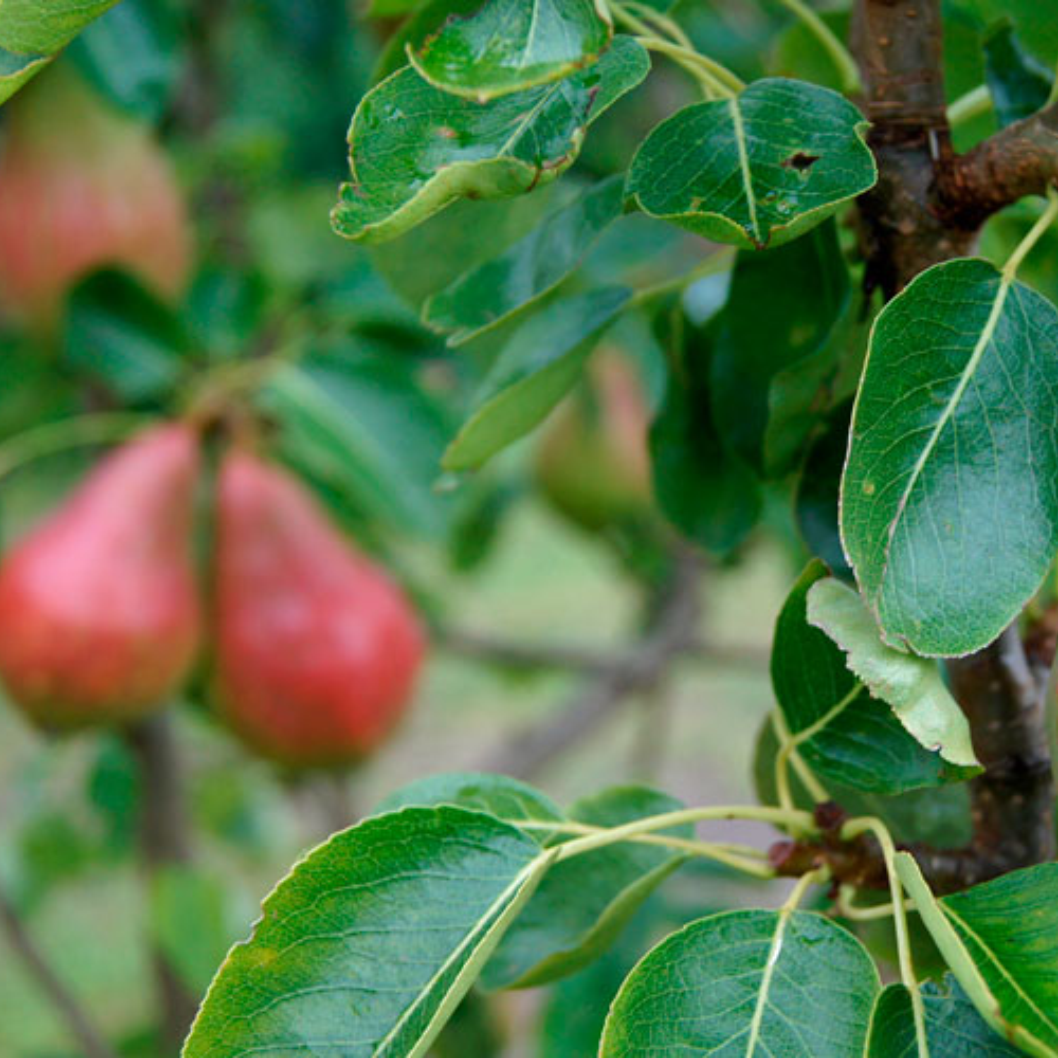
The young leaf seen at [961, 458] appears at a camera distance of 39cm.
